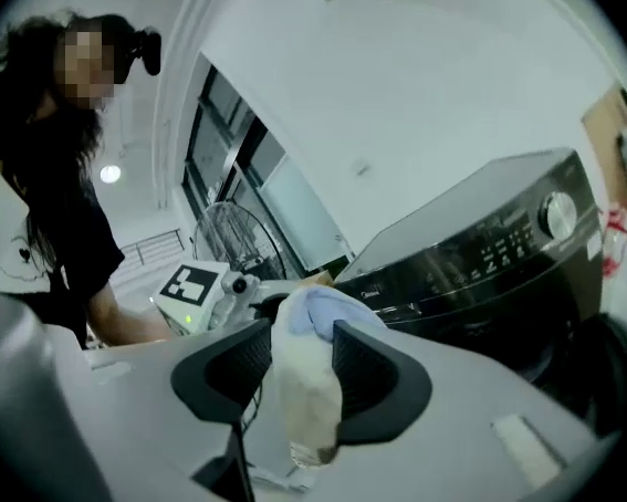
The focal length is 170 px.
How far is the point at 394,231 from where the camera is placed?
578 millimetres

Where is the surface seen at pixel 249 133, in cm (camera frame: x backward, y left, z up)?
(-166.1, 76.1, 142.2)

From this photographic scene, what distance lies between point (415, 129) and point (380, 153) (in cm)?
23.2

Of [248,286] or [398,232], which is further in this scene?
[398,232]

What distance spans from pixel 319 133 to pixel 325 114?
0.447ft

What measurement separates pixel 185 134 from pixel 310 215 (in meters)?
3.516

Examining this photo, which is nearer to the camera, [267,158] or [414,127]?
[414,127]

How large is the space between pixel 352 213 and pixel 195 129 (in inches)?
152.07

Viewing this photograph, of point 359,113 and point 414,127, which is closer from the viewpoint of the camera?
point 414,127

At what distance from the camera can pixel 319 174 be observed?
1142 mm

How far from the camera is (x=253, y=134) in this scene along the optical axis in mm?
1707

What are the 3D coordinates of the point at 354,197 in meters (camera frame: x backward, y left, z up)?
(-1.068, -0.275, 0.354)

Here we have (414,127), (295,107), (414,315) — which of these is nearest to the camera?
(414,315)

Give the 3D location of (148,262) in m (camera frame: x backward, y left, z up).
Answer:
(-3.372, 4.463, -0.388)

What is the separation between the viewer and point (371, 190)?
99.0cm

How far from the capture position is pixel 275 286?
0.647 ft

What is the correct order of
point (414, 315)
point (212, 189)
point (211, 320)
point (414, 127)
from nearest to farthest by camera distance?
point (211, 320)
point (414, 315)
point (414, 127)
point (212, 189)

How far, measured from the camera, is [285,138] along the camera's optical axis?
3.814 feet

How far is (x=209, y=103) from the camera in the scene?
205.9cm

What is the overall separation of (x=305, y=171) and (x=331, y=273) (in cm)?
127.9

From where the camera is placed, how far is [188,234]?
3.705 metres

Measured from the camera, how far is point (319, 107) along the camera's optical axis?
3.020ft

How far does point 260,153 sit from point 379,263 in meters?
2.169
